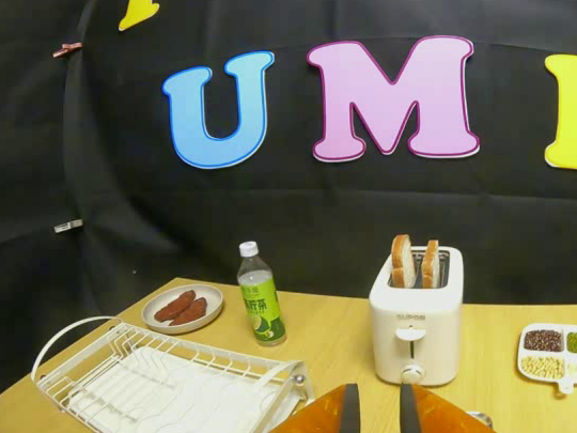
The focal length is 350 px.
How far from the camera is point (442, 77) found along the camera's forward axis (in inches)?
23.42

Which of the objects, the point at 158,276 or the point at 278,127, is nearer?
the point at 278,127

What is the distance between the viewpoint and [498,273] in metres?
0.656

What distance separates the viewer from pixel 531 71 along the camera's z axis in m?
0.525

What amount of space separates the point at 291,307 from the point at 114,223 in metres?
0.694

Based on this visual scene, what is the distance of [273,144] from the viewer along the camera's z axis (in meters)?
0.762

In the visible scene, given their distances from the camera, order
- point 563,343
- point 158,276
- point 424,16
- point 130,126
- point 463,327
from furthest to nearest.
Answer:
1. point 158,276
2. point 130,126
3. point 424,16
4. point 463,327
5. point 563,343

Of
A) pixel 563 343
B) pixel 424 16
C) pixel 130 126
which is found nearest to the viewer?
pixel 563 343

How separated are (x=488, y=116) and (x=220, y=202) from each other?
0.647 metres

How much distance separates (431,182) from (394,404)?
1.595ft

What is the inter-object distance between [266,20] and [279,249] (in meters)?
0.627

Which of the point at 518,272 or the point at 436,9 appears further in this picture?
the point at 518,272

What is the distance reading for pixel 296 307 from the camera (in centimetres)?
71.6

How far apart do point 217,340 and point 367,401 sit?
0.329m

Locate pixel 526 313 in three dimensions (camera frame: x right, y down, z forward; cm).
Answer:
(43.2, 20.6, 51.3)

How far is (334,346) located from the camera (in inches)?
21.73

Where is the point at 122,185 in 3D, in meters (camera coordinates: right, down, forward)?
(-0.524, -0.117, 1.000)

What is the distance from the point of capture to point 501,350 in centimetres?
44.0

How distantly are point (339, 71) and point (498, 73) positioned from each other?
12.78 inches

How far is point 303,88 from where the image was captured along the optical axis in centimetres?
70.5

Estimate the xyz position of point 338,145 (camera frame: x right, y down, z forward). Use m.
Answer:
(0.097, -0.168, 0.708)

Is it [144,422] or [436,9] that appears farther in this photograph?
[436,9]

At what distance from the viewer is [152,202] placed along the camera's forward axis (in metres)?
0.960
